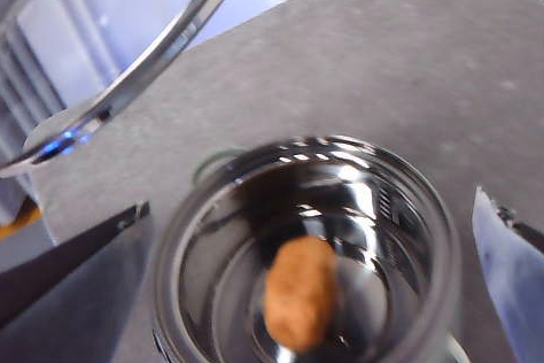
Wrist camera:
To line the gripper up with the potato at (298, 293) in its own frame, it must move 20.6 cm down.
From the lens, the potato at (298, 293) is about 40.8 cm away.
The TCP must translate sideways to align with the potato at (298, 293), by 1.3 cm to the left.
